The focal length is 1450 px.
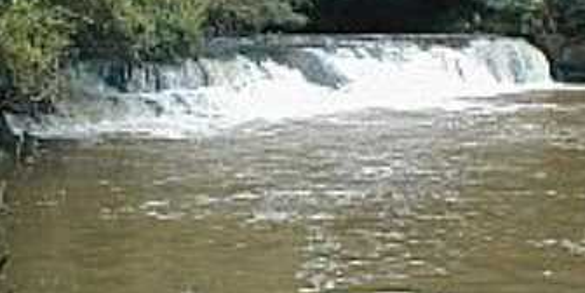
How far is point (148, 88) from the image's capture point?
2150 centimetres

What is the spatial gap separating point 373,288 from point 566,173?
5.92 meters

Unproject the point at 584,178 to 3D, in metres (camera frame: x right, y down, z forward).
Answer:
(2.71, 0.30, 13.45)

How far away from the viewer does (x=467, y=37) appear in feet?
100

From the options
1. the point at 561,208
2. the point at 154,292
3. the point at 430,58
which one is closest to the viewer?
the point at 154,292

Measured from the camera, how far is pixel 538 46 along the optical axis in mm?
33813

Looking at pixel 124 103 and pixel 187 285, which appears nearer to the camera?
pixel 187 285

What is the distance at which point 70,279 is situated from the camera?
859 cm

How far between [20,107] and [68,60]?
129 cm

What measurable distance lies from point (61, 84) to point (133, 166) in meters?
1.31

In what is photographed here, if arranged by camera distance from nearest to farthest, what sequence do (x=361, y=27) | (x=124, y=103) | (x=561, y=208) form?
1. (x=561, y=208)
2. (x=124, y=103)
3. (x=361, y=27)

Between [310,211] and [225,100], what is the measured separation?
35.7 ft

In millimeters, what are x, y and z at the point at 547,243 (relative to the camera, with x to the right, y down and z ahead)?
(1733, 656, 9845)

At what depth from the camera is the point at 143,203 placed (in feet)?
38.6

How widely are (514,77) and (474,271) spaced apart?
21651 millimetres

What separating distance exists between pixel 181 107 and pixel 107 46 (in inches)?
166

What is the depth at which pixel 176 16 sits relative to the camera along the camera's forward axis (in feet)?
59.0

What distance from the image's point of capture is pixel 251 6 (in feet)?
80.6

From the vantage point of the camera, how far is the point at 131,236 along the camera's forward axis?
10.1 m

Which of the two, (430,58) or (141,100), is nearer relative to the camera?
(141,100)

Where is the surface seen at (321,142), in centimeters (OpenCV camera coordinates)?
(34, -5, 1695)

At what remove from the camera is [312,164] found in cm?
1462

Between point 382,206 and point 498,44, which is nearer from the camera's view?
point 382,206
